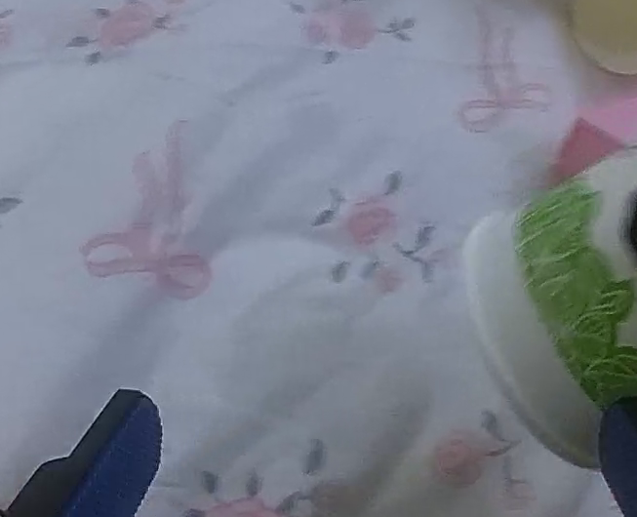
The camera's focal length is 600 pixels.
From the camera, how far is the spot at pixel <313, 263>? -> Around 21.9cm
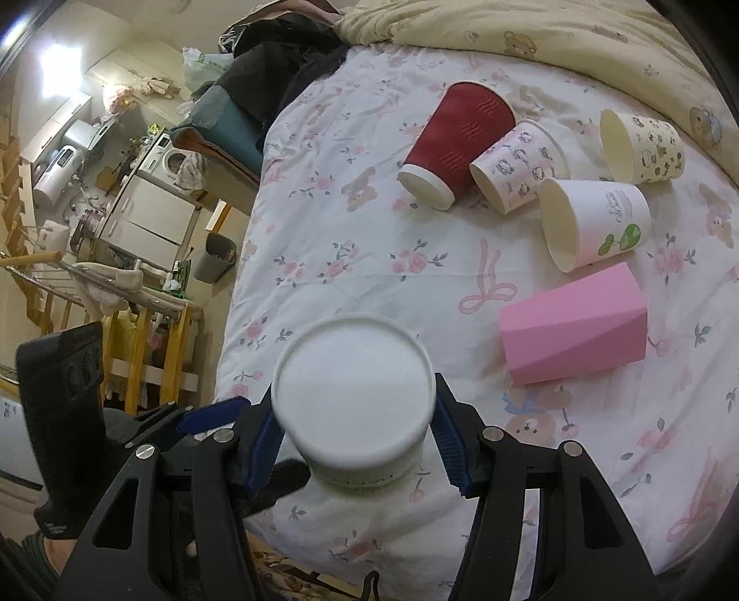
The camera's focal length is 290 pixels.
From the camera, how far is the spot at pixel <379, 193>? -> Around 31.5cm
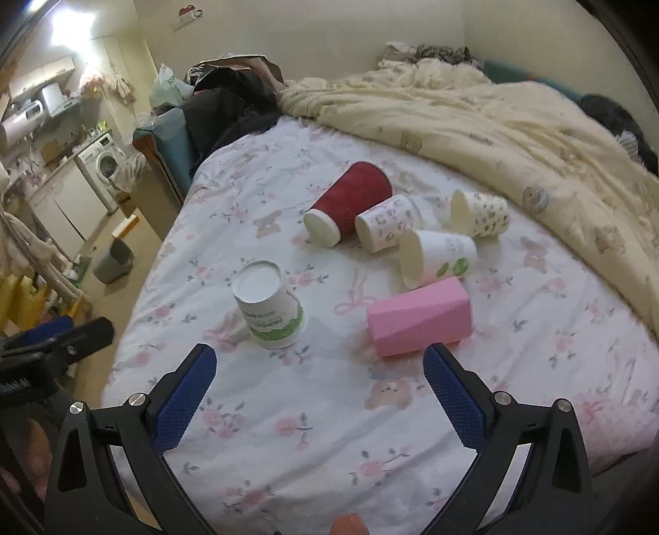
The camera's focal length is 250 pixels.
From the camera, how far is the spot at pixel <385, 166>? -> Around 47.0cm
